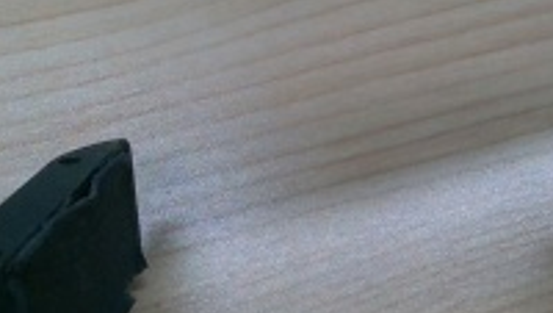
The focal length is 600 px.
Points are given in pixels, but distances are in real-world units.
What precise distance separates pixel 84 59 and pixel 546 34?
0.317 feet

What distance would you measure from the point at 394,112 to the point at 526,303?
0.138 feet

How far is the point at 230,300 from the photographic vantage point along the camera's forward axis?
0.10 m

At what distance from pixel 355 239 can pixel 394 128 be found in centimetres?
2.4

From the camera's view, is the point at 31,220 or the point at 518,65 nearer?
the point at 31,220

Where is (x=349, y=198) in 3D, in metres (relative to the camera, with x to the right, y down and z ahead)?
(0.013, 0.007, 0.109)

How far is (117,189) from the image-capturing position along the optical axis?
0.08 metres

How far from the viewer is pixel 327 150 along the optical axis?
0.11 meters

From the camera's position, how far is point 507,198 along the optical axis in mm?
107

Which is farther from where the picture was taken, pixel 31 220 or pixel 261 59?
pixel 261 59

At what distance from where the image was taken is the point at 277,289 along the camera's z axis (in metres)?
0.10

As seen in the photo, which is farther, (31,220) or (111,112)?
(111,112)

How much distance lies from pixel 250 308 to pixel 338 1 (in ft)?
0.22

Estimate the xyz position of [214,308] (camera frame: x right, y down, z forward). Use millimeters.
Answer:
(-10, 25, 101)

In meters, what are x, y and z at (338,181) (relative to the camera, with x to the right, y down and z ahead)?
(0.012, 0.005, 0.110)

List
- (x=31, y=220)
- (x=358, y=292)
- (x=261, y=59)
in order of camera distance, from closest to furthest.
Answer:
(x=31, y=220), (x=358, y=292), (x=261, y=59)

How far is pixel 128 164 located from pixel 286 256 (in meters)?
0.03

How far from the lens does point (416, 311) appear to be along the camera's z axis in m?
0.10

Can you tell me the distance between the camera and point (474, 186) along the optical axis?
0.11 m

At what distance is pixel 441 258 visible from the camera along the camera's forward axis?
10.3cm

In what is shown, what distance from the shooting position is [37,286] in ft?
0.21

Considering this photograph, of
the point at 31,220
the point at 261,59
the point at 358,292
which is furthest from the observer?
the point at 261,59
